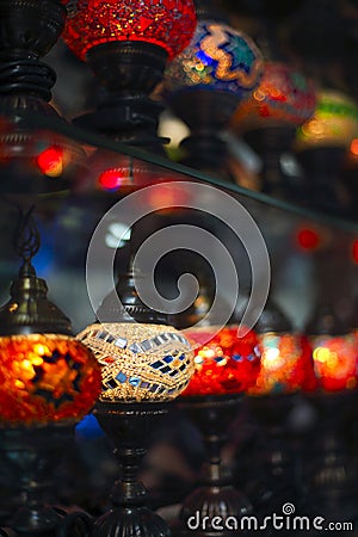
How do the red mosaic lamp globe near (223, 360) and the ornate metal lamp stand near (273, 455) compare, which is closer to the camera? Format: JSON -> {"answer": "red mosaic lamp globe"}
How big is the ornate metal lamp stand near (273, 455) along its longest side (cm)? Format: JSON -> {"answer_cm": 17.2}
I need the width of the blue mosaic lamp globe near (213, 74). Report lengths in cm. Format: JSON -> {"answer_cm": 14.3}
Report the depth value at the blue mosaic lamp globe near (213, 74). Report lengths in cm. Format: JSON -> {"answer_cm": 180.4}
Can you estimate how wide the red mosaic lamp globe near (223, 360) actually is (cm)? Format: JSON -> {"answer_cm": 12.0}
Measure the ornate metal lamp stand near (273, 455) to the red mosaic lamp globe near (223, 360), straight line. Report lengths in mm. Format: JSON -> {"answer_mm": 346}
